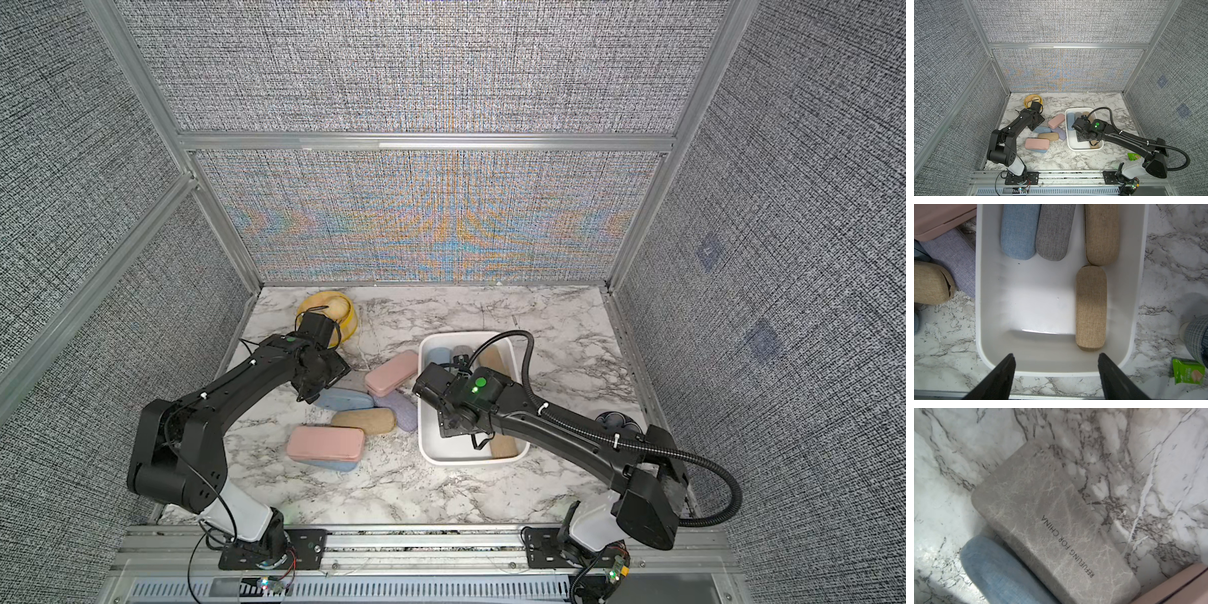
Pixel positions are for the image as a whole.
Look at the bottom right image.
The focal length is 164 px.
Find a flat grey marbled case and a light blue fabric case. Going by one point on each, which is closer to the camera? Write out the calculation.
Flat grey marbled case: pixel (1053, 536), depth ≈ 12.6 cm
Light blue fabric case: pixel (1020, 594), depth ≈ 10.4 cm
Depths: 10.4 < 12.6
Closer: light blue fabric case
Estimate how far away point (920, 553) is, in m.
0.142
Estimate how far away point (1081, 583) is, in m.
0.139
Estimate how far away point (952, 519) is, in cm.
14.2
